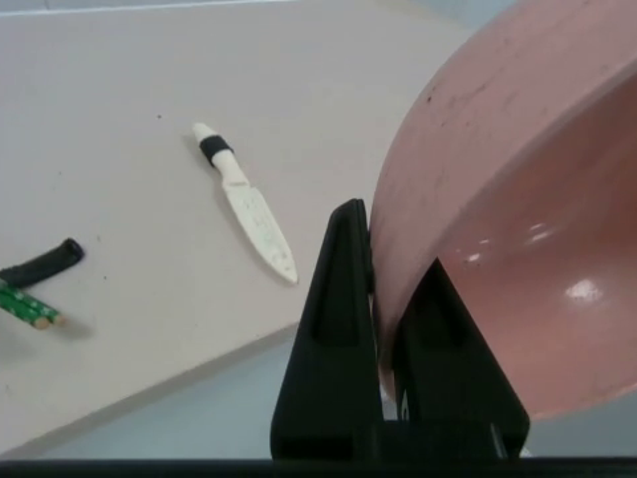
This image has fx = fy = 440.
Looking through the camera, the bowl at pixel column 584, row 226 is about 14.5 cm away.
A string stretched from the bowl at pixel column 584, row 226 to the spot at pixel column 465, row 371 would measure 10.5 cm.
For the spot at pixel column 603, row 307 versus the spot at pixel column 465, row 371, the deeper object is the spot at pixel column 603, row 307.
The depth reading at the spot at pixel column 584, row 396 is 14.2 cm.
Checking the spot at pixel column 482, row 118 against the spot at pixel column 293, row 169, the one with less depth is the spot at pixel column 482, row 118.
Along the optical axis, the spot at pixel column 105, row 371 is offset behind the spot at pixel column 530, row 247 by 9.2 cm.
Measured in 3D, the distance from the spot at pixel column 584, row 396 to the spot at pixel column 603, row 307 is 3.2 cm.
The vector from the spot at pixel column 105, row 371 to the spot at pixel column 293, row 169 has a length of 21.7 cm.
